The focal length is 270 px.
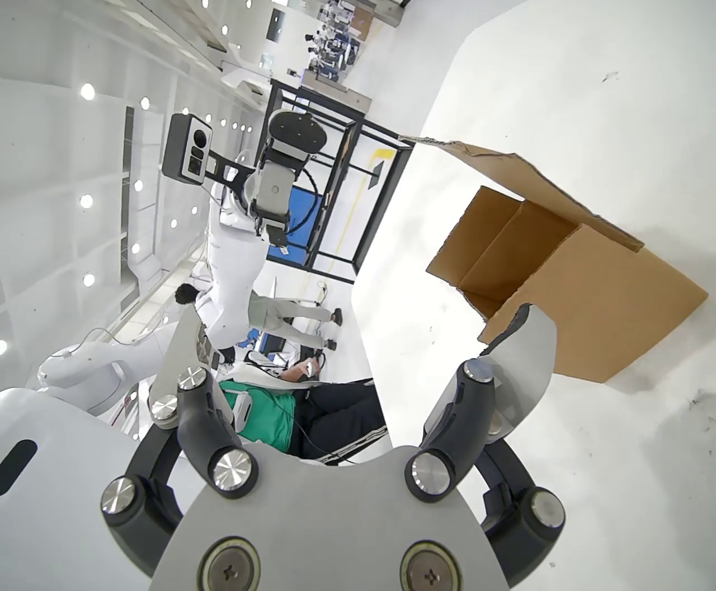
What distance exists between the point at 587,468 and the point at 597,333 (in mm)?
96

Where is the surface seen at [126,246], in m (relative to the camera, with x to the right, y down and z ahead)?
(-3.767, -0.870, 4.947)

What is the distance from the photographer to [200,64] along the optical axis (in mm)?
4683

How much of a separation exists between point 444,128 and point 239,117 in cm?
705.6

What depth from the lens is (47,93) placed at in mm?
2862

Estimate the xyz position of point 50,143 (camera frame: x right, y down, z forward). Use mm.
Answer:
(-3427, -1860, 3106)

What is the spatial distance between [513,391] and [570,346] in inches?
4.45

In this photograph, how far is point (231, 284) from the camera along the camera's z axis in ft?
1.751

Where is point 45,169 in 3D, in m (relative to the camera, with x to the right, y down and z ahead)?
(-3.517, -1.551, 3.164)

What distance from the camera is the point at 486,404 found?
69 millimetres

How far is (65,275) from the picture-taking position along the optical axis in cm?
391.1

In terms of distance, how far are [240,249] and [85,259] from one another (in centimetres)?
522.7

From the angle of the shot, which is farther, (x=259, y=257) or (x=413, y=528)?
(x=259, y=257)

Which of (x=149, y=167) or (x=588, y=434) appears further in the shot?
(x=149, y=167)

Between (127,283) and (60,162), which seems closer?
(60,162)

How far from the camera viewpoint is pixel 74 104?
3.226m

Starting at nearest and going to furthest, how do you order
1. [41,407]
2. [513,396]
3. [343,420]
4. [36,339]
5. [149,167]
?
[513,396] < [41,407] < [343,420] < [36,339] < [149,167]

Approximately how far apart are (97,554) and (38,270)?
492.1 centimetres

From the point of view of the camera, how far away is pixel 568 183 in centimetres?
21.6

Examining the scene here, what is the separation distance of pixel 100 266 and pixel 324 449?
17.209 feet

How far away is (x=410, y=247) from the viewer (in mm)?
483

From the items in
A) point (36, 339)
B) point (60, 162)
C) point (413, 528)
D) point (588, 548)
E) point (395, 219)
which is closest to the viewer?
point (413, 528)

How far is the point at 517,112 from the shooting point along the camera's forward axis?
28.8 centimetres
